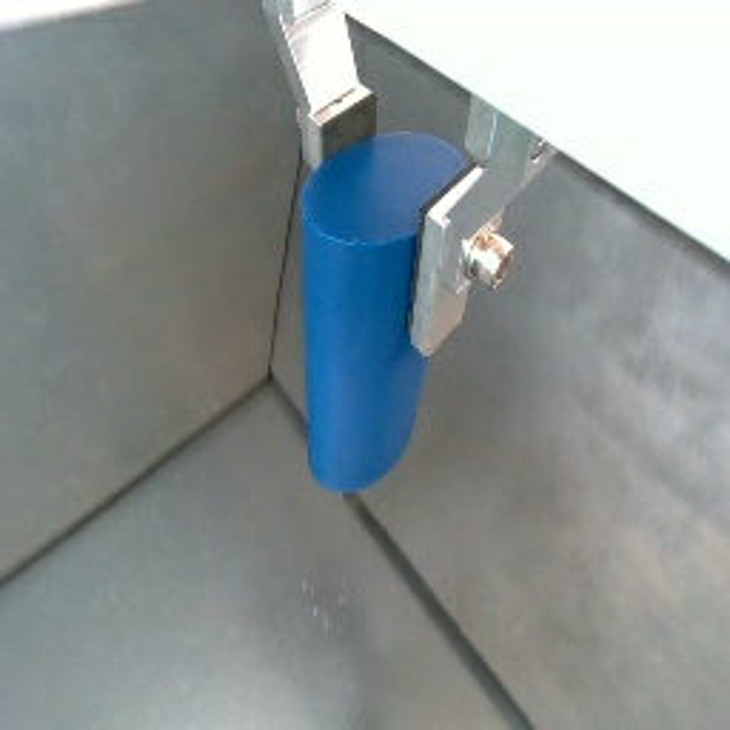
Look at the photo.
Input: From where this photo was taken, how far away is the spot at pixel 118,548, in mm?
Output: approximately 276 millimeters
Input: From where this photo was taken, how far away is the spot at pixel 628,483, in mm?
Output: approximately 228 millimeters
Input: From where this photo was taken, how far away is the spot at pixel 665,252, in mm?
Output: approximately 229 millimeters
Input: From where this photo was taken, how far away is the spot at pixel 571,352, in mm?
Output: approximately 246 millimeters
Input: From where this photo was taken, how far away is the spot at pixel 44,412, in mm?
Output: approximately 263 millimeters
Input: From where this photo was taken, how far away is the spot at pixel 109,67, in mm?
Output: approximately 275 millimeters
